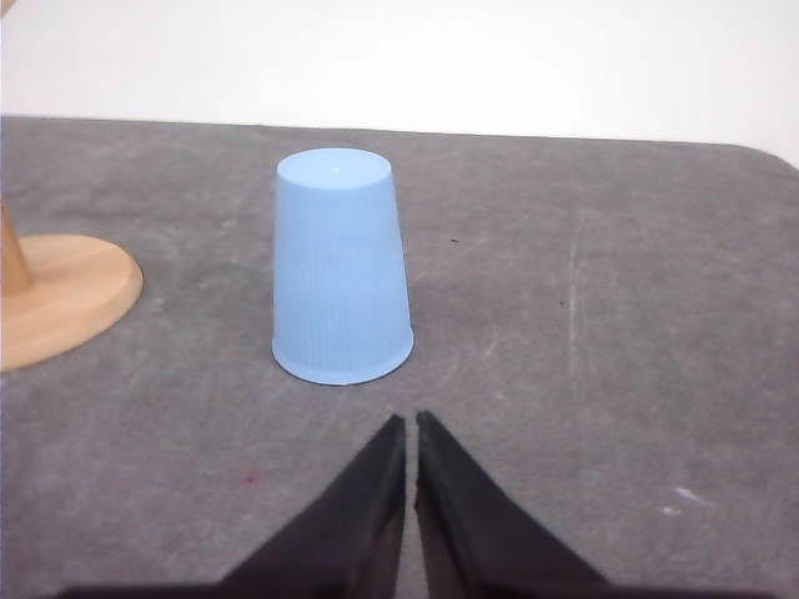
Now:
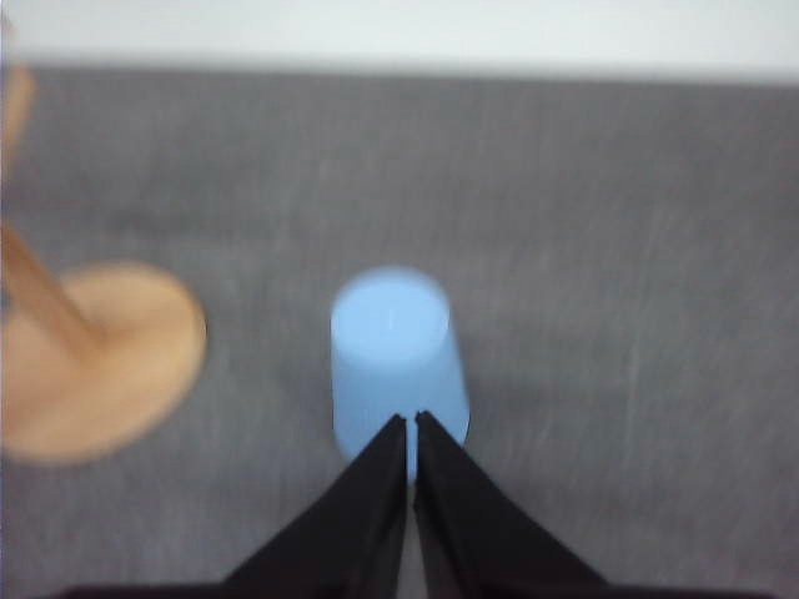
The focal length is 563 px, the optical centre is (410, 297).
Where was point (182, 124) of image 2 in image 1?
[142, 156]
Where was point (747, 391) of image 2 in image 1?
[681, 317]
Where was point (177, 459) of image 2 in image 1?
[94, 376]
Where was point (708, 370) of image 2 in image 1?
[642, 303]
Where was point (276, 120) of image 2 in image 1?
[232, 155]
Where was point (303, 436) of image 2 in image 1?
[238, 356]
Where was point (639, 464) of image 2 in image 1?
[585, 369]
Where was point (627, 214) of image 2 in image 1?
[555, 210]
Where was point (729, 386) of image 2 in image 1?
[664, 314]
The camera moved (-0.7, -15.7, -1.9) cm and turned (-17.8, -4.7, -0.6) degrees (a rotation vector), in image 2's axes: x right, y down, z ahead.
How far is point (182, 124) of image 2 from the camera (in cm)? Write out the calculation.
In image 1: (142, 156)
Lens distortion: small
Without the rotation = (142, 156) rotated by (17.8, 4.7, 0.6) degrees = (167, -46)
Shift in y = -46 − 124 = -170 px
Pixels from centre = -46 − 297 = -343 px
Depth = (focal length × move down − pixels from centre × move ahead) / shift = (563 × (-15.7) − (-343) × (-1.9)) / (-170) = (-8839.1 − 651.7) / (-170) = -9490.8 / (-170) = 55.8 cm
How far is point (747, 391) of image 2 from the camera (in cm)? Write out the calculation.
In image 1: (681, 317)
Lens distortion: small
Without the rotation = (681, 317) rotated by (17.8, 4.7, 0.6) degrees = (753, 138)
Shift in y = 138 − 391 = -253 px
Pixels from centre = 138 − 297 = -159 px
Depth = (focal length × move down − pixels from centre × move ahead) / shift = (563 × (-15.7) − (-159) × (-1.9)) / (-253) = (-8839.1 − 302.1) / (-253) = -9141.2 / (-253) = 36.1 cm
